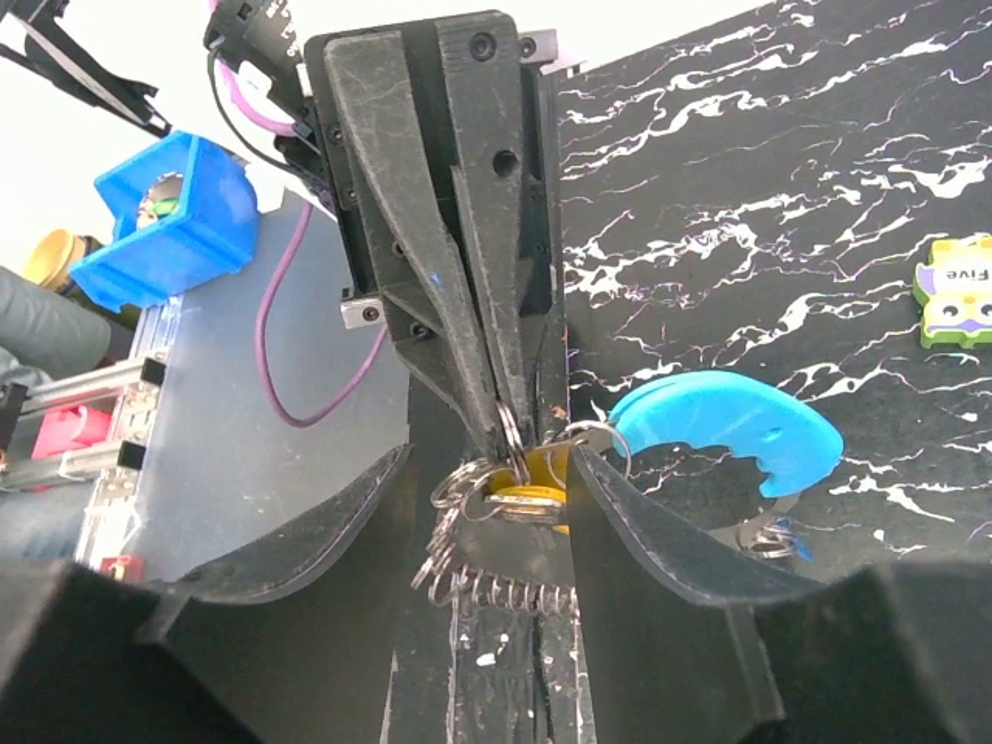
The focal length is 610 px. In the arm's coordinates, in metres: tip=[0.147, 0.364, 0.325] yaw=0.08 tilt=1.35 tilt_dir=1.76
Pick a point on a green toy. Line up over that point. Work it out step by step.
Green toy: at (952, 287)
Spot straight below the gripper: (495, 462)
Offset right in the image ≈ 0.185 m
Offset up in the image ≈ 0.171 m
Image right, in the arm's axes = (cos(yaw), sin(yaw)) = (cos(0.08), sin(0.08)) = (0.997, 0.080)
Image up, in the arm's axes = (-sin(yaw), cos(yaw)) = (-0.080, 0.997)
Move = offset right · image right + offset up · image up = 0.185 · (0.997, 0.080) + 0.171 · (-0.080, 0.997) = (0.171, 0.185) m
Target = tip + move = (0.147, 0.364) + (0.171, 0.185) = (0.318, 0.549) m
Distance to move = √(0.171² + 0.185²) = 0.252 m
Lined up already (within 0.02 m)? 0.252 ≥ 0.02, so no
